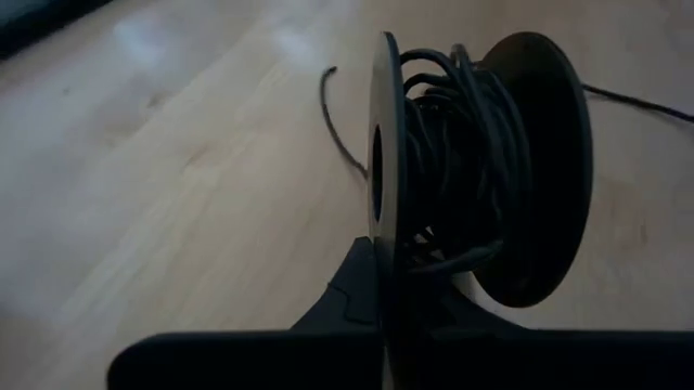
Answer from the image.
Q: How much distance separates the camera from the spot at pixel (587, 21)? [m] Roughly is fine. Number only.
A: 0.22
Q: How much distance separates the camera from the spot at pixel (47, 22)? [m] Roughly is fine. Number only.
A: 0.28
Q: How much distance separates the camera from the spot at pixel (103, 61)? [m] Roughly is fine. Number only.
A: 0.24
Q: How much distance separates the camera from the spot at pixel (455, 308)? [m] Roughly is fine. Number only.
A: 0.07
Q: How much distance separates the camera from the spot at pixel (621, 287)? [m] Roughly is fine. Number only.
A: 0.11
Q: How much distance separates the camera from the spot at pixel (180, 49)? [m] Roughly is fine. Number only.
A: 0.24
